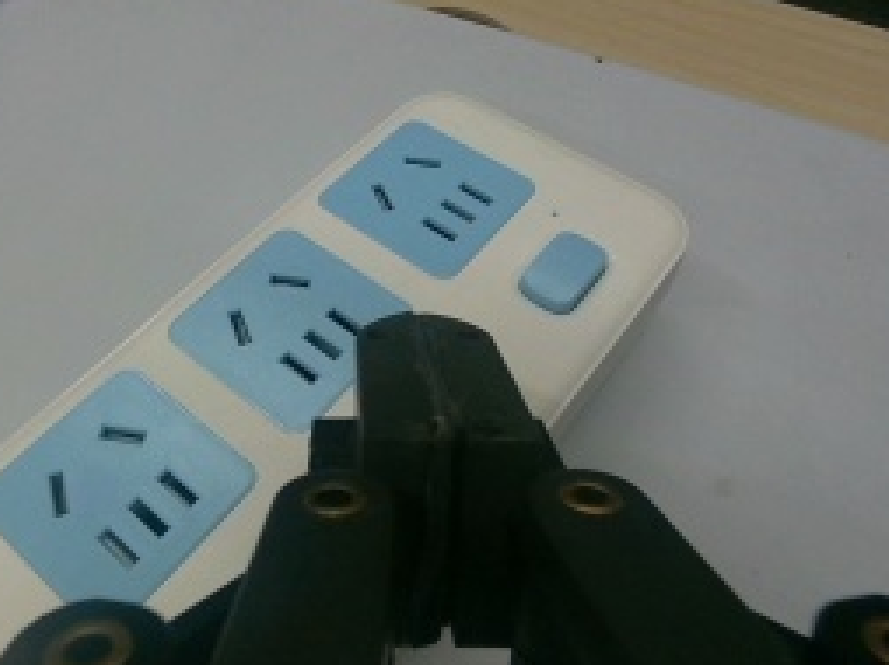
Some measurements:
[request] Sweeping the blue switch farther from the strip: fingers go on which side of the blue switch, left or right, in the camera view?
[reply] Left.
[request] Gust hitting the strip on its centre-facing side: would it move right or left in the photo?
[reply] Left.
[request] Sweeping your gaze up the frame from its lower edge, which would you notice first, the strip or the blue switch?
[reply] The strip.
